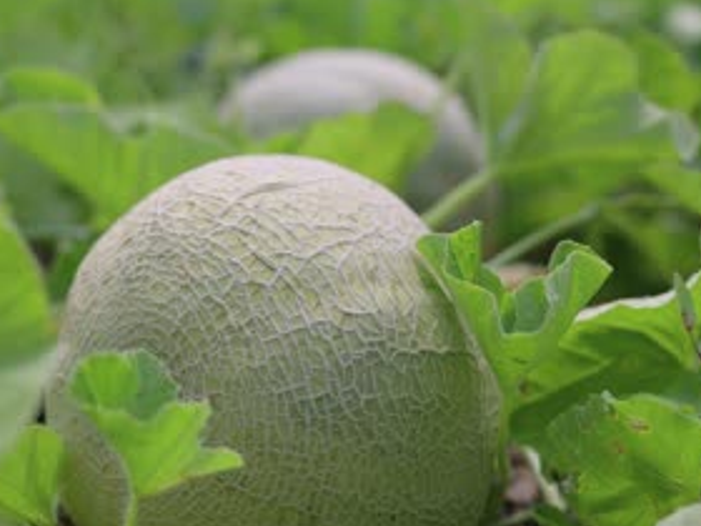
(1) Please tell me the depth of the large netted melon @ (361, 93) as seen from the camera.
[A] 73.9 centimeters
[B] 123.6 centimeters
[C] 44.2 centimeters
[D] 206.5 centimeters
Solution: [B] 123.6 centimeters
(2) Tell me the distance between the camera and the point at (281, 239).
[A] 83.5 centimeters
[B] 137.2 centimeters
Solution: [A] 83.5 centimeters
(3) I need to know: is the sunlit leaf @ (146, 422) over 40 centimeters from the camera?
[A] No
[B] Yes
Solution: [B] Yes
(4) Based on this photo, what's the distance between the small green leaf @ (637, 356) and the large netted melon @ (361, 93)?
[A] 321.5 centimeters
[B] 77.8 centimeters
[C] 38.3 centimeters
[D] 158.2 centimeters
Solution: [C] 38.3 centimeters
(5) Is the small green leaf @ (637, 356) less than 220 centimeters out from the lens?
[A] Yes
[B] No
Solution: [A] Yes
(6) Distance, the sunlit leaf @ (146, 422) to the point at (239, 304)?
[A] 11.4 centimeters
[B] 3.2 centimeters
[C] 6.0 centimeters
[D] 21.5 centimeters
Solution: [A] 11.4 centimeters
